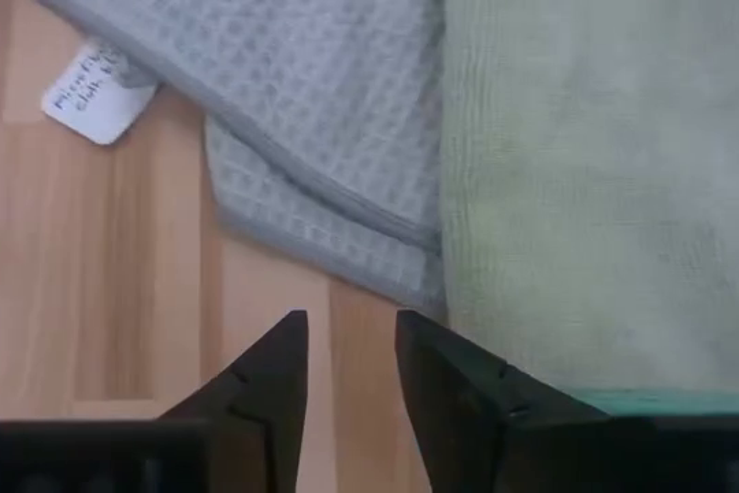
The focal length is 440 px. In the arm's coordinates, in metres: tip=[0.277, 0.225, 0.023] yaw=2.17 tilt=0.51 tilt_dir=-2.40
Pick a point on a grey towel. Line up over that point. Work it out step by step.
Grey towel: pixel (322, 123)
Spot straight below the gripper: (351, 321)
Error right in the picture ≈ -0.009 m
Error up in the picture ≈ 0.068 m
Picture right, in the arm's axes = (cos(yaw), sin(yaw)) = (cos(2.17), sin(2.17)) = (-0.564, 0.826)
Picture up, in the arm's axes = (-sin(yaw), cos(yaw)) = (-0.826, -0.564)
Move = error right · picture right + error up · picture up = -0.009 · (-0.564, 0.826) + 0.068 · (-0.826, -0.564) = (-0.051, -0.046) m
Target = tip + move = (0.277, 0.225) + (-0.051, -0.046) = (0.226, 0.179) m
Length of the move = √((-0.051)² + (-0.046)²) = 0.069 m
Already lined up (within 0.02 m)? 0.069 ≥ 0.02, so no
